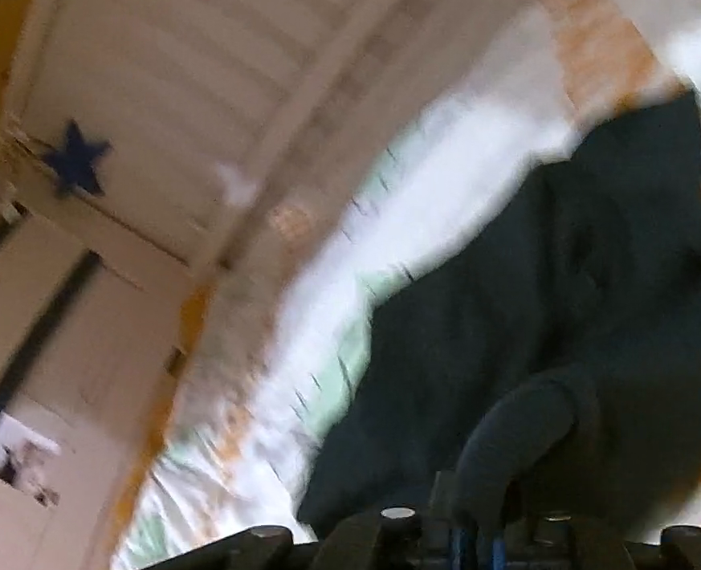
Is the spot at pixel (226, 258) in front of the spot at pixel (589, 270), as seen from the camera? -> no
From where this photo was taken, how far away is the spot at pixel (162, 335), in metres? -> 1.59 m
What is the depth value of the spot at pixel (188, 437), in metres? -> 1.14 m
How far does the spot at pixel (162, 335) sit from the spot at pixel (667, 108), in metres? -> 1.47 m
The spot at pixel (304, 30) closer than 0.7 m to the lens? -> no
